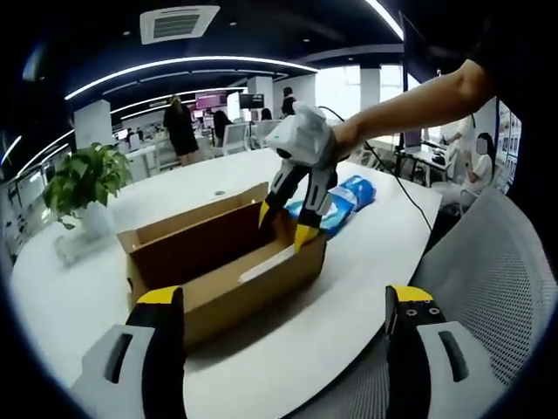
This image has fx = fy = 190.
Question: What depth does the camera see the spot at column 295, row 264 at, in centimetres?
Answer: 23.6 cm

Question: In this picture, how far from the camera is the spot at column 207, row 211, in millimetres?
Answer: 438 mm

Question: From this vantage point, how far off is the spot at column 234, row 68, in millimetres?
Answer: 4438 mm

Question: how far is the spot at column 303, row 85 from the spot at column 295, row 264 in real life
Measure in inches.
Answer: 273.0 in

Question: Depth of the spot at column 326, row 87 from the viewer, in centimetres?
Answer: 498.8 cm

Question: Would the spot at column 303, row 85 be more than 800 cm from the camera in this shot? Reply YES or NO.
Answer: NO

